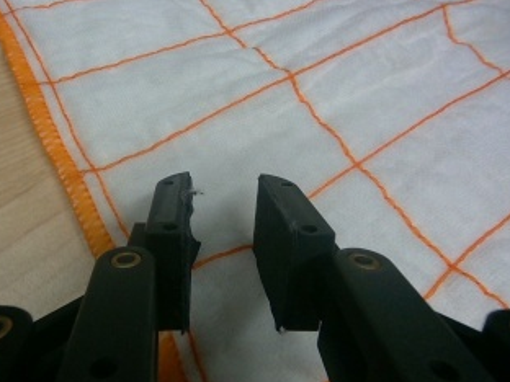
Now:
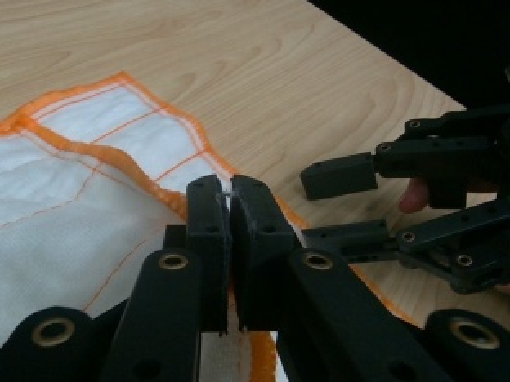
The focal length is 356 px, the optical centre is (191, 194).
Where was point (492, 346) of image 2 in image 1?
on the gripper
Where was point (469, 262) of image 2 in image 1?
moved
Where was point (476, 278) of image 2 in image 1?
moved
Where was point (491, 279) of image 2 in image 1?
moved
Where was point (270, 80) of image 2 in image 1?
out of view
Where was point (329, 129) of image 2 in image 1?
out of view
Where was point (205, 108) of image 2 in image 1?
out of view
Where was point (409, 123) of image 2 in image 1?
out of view
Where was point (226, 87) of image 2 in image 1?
out of view
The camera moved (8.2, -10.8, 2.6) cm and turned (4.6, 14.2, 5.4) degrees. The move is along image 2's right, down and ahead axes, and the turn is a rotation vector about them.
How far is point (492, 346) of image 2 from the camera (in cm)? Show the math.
In image 1: it moves with the camera, so can't triangulate
Depth ≈ 5.5 cm
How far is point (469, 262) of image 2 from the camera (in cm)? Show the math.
In image 1: it moved, so can't triangulate
Depth ≈ 14.2 cm
